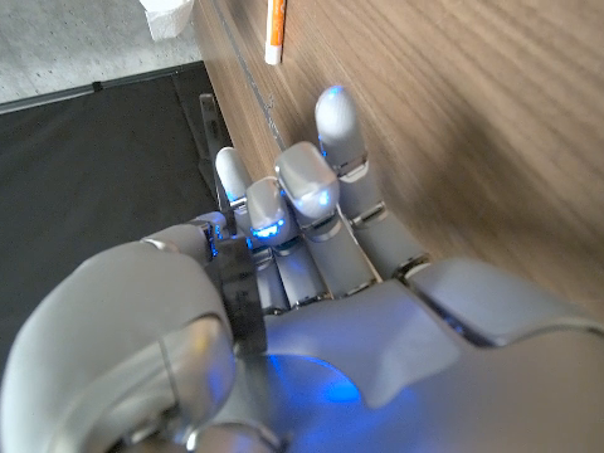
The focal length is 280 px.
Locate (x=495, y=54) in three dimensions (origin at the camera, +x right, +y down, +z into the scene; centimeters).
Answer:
(8.1, -6.7, 13.2)

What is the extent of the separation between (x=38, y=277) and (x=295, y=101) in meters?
0.591

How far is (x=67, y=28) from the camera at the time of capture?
711 millimetres

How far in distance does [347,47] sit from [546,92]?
0.138 m

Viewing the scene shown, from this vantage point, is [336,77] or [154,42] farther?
[154,42]

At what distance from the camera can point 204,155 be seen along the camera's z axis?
71.8 cm

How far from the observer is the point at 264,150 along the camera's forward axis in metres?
0.471

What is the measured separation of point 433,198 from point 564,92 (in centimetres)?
7.2

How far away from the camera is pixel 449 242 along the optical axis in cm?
17.5

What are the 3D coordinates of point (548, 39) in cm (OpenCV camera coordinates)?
(8.9, -6.3, 11.6)

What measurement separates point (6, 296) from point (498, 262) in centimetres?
74.5

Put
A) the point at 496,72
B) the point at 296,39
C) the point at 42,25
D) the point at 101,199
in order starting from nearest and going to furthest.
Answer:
the point at 496,72
the point at 296,39
the point at 101,199
the point at 42,25

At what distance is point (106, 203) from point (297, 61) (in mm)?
559

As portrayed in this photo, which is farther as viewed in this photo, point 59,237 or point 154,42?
point 154,42

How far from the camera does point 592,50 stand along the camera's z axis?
106mm

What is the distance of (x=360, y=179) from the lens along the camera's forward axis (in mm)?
111

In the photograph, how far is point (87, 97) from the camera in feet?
2.539

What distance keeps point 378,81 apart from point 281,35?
0.164 m

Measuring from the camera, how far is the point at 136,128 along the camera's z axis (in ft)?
2.410

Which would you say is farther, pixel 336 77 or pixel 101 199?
pixel 101 199

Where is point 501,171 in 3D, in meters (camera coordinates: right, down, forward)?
(0.090, -0.023, 0.141)

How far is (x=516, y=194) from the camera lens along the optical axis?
137 millimetres

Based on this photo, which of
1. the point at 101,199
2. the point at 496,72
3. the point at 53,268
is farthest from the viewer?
the point at 101,199
